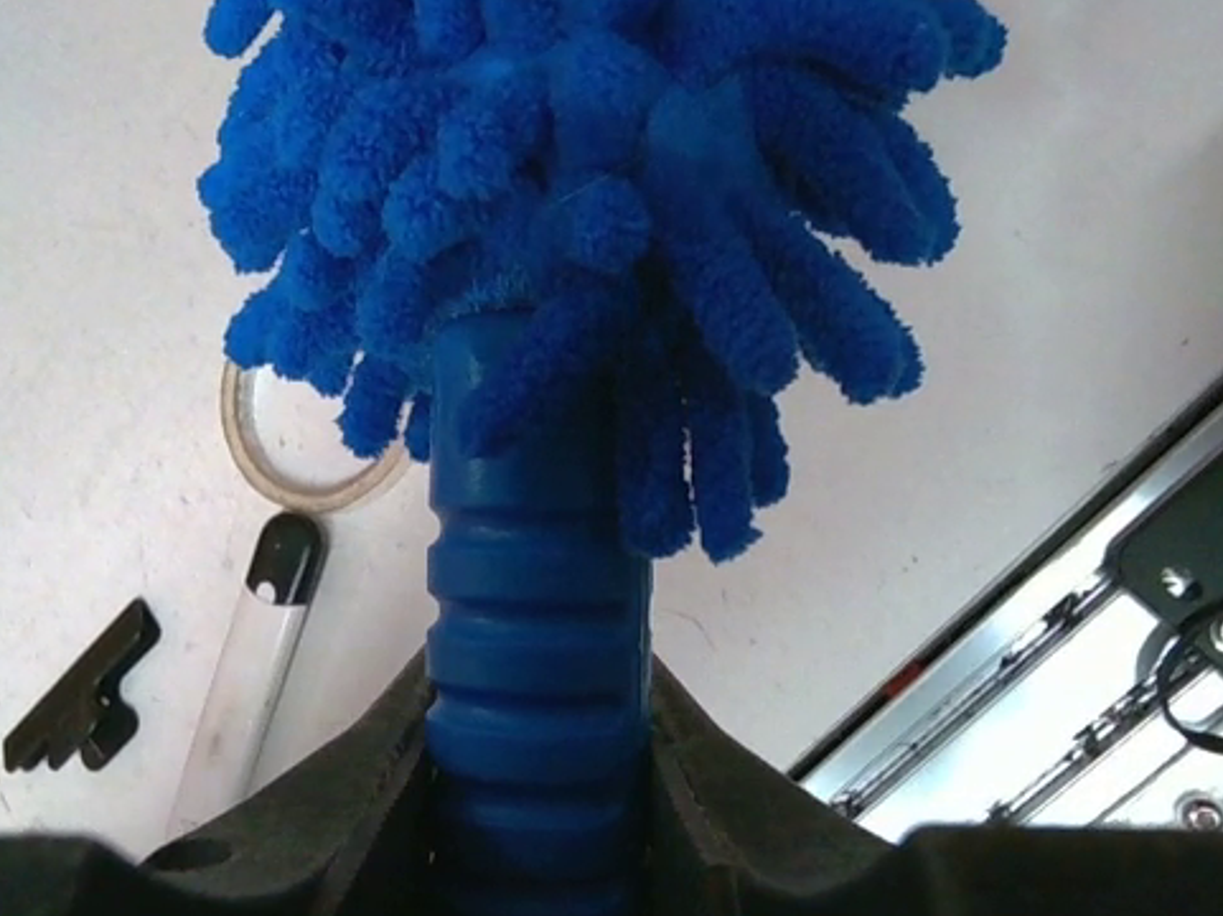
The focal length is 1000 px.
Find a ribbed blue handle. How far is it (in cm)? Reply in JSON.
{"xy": [537, 642], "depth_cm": 10.8}
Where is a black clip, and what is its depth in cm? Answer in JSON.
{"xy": [80, 718], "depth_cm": 41.2}
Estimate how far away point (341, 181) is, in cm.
10.0
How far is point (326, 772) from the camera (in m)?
0.10
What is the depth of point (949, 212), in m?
0.11
